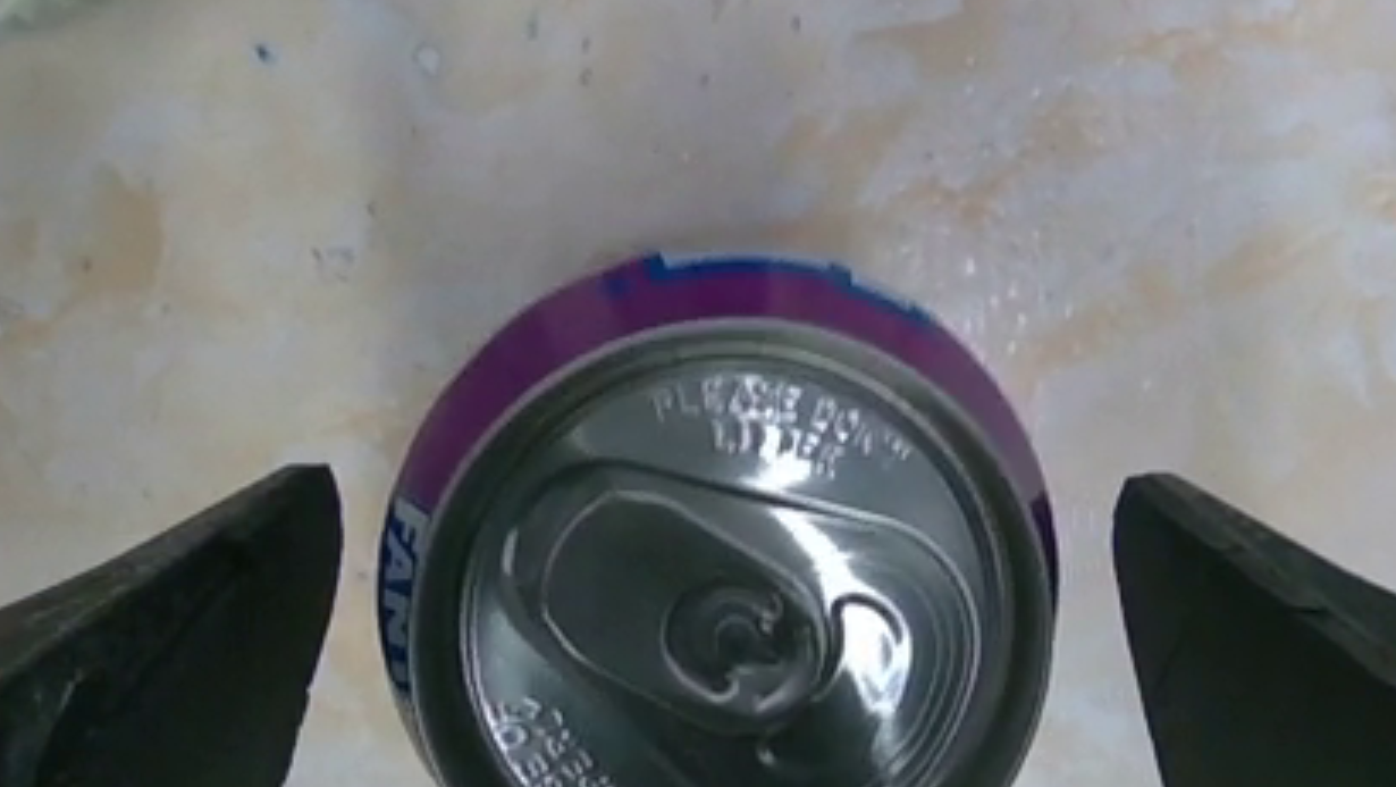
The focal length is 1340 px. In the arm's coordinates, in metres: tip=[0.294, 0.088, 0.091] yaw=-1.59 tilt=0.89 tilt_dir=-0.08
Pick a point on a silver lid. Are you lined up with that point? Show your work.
Silver lid: pixel (740, 618)
Going straight down, the gripper lands at: (732, 506)
Offset right in the picture ≈ -0.002 m
Offset up in the picture ≈ -0.004 m
Picture right, in the arm's axes = (cos(yaw), sin(yaw)) = (cos(-1.59), sin(-1.59)) = (-0.019, -1.000)
Picture up, in the arm's axes = (-sin(yaw), cos(yaw)) = (1.000, -0.019)
Move = offset right × picture right + offset up × picture up = -0.002 × (-0.019, -1.000) + (-0.004) × (1.000, -0.019) = (-0.004, 0.002) m
Goal = tip + move = (0.294, 0.088) + (-0.004, 0.002) = (0.290, 0.090) m
Length of the move = √((-0.004)² + 0.002²) = 0.004 m
Lined up (within 0.02 m)? 0.004 < 0.02, so yes
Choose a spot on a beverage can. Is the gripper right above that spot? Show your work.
Beverage can: pixel (716, 543)
Going straight down, the gripper lands at: (732, 506)
Offset right in the picture ≈ -0.004 m
Offset up in the picture ≈ 0.002 m
Picture right, in the arm's axes = (cos(yaw), sin(yaw)) = (cos(-1.59), sin(-1.59)) = (-0.019, -1.000)
Picture up, in the arm's axes = (-sin(yaw), cos(yaw)) = (1.000, -0.019)
Move = offset right × picture right + offset up × picture up = -0.004 × (-0.019, -1.000) + 0.002 × (1.000, -0.019) = (0.002, 0.004) m
Goal = tip + move = (0.294, 0.088) + (0.002, 0.004) = (0.296, 0.092) m
Length of the move = √(0.002² + 0.004²) = 0.004 m
Lined up (within 0.02 m)? 0.004 < 0.02, so yes
